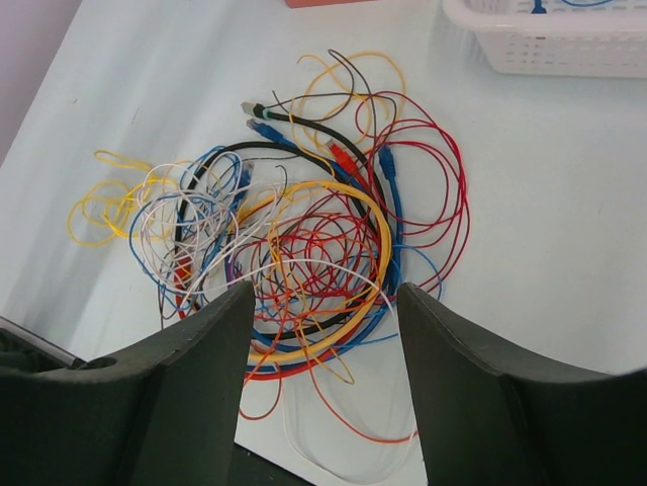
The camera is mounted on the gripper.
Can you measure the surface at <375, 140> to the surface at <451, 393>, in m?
0.325 meters.
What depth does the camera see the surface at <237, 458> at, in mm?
361 millimeters.
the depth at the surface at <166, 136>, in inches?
20.0 inches.
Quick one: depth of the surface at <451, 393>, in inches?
3.3 inches.
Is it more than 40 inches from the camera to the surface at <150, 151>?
No.
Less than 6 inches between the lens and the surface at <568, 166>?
No.
